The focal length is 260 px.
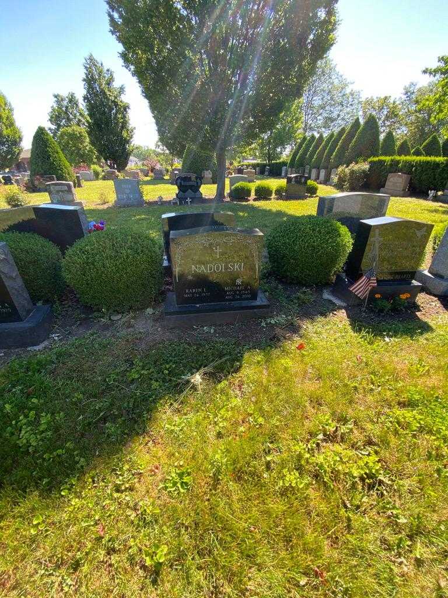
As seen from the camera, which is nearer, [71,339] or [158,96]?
[71,339]

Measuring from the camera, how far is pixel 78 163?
38156 millimetres

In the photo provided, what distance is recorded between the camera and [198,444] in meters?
2.30

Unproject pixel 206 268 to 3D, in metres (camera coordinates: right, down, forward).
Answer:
(-0.25, -0.44, 3.81)

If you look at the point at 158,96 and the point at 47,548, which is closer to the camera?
the point at 47,548

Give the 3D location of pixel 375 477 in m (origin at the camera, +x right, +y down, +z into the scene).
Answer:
(1.20, 1.42, 2.04)

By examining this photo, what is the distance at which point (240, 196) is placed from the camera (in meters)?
14.9

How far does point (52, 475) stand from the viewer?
81.8 inches

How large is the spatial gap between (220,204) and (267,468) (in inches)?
534

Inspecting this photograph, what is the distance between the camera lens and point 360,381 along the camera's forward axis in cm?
287

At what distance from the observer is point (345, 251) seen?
4590 millimetres

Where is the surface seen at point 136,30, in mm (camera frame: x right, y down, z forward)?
(-3386, -10408, 10023)

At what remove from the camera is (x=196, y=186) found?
1488cm

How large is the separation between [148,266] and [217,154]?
1188 centimetres

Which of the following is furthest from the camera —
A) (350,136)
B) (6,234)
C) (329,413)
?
(350,136)

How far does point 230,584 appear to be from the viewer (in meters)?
1.56

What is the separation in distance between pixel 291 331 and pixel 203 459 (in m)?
2.13

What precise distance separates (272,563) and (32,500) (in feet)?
5.84

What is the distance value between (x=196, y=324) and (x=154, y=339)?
25.8 inches

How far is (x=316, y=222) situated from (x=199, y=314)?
2.88 metres

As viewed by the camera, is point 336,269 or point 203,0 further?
point 203,0

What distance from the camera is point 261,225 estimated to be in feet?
30.6

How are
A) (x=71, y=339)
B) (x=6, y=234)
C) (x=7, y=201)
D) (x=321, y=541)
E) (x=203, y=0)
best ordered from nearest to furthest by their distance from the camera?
(x=321, y=541) < (x=71, y=339) < (x=6, y=234) < (x=203, y=0) < (x=7, y=201)
